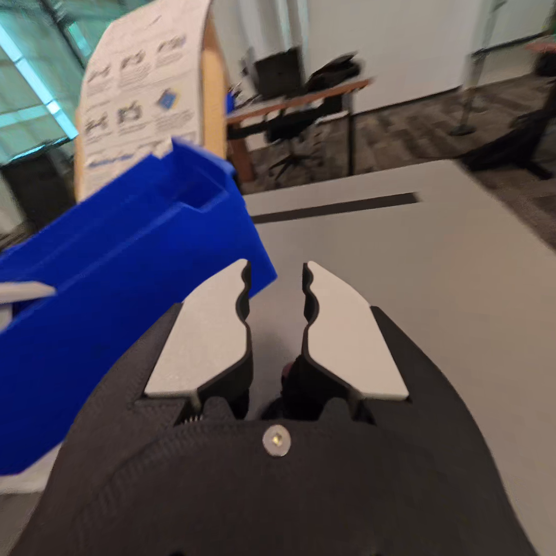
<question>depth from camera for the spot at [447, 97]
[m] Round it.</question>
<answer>3.51 meters</answer>
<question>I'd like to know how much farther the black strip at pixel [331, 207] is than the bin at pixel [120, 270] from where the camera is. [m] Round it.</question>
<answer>0.42 meters</answer>
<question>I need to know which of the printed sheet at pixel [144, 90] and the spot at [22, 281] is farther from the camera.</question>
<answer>the printed sheet at pixel [144, 90]</answer>
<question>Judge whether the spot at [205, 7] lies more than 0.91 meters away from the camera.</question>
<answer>nope</answer>
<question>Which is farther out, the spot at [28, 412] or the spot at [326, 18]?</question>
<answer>the spot at [326, 18]</answer>
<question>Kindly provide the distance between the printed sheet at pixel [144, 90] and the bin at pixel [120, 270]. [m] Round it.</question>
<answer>0.47 meters</answer>
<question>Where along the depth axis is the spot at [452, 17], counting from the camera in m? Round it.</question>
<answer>3.03 meters</answer>
